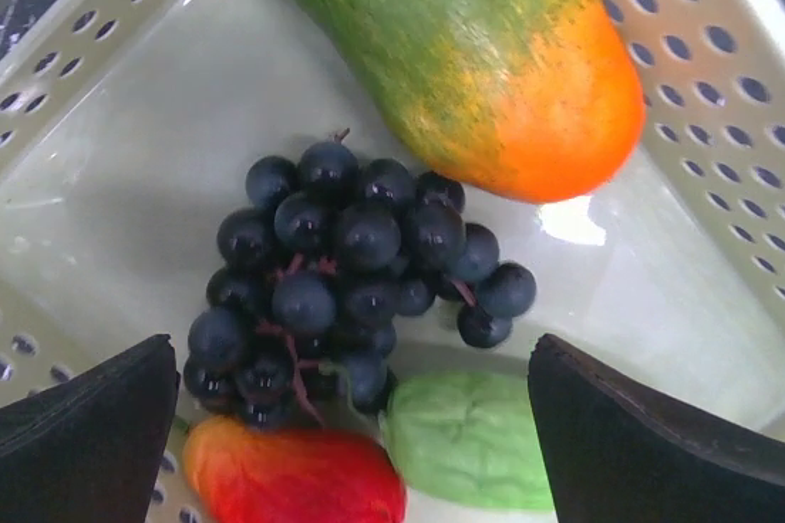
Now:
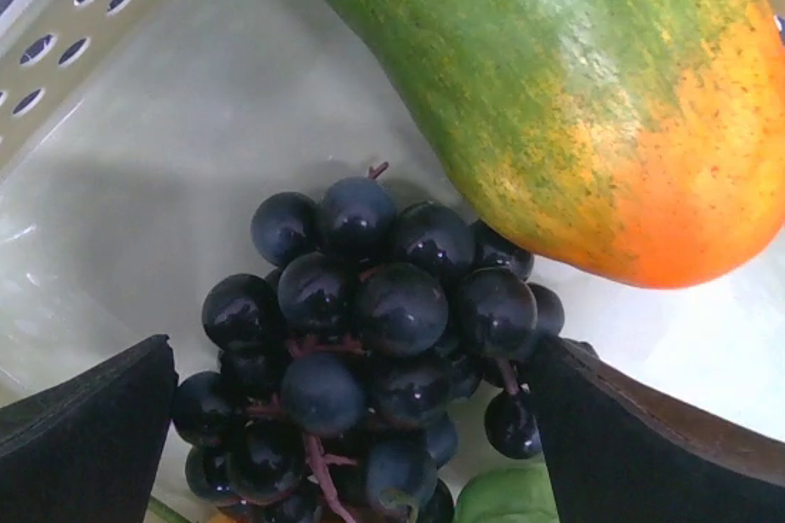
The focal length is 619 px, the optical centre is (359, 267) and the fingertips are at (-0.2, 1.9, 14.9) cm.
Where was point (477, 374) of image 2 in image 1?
[424, 281]
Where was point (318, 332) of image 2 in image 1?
[304, 252]
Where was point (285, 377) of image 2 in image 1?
[275, 292]
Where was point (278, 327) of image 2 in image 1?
[275, 248]
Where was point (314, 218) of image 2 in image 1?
[295, 174]
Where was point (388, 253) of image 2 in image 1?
[352, 196]
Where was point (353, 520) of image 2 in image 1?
[317, 414]
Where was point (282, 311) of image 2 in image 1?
[277, 235]
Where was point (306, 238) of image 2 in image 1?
[290, 188]
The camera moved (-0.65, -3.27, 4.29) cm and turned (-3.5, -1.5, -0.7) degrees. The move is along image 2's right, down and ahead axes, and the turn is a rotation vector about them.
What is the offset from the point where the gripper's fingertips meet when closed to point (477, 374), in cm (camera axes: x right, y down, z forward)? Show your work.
Match in image 1: (424, 281)
Lens distortion: small
Without the rotation = (424, 281) rotated by (3.5, 1.5, 0.7) degrees = (441, 244)
Shift in y = 244 - 374 = -130 px
Pixels from centre = 244 - 267 = -23 px
Depth = (focal length * move down - pixels from centre * move ahead) / shift = (619 * (-3.27) - (-23) * 4.29) / (-130) = (-2024.13 - (-98.67)) / (-130) = -1925.46 / (-130) = 14.8 cm
Right of the camera = (x - centre x) * depth / focal length = (477 - 359) * 14.8 / 619 = 2.8 cm
Down from the camera = (y - centre y) * depth / focal length = (374 - 267) * 14.8 / 619 = 2.6 cm
Offset = (right, down, depth) - fingertips = (2.8, 2.6, 14.8) - (-0.2, 1.9, 14.9) = (3.0, 0.7, -0.1) cm
Would closing now pinch that exact spot? maybe
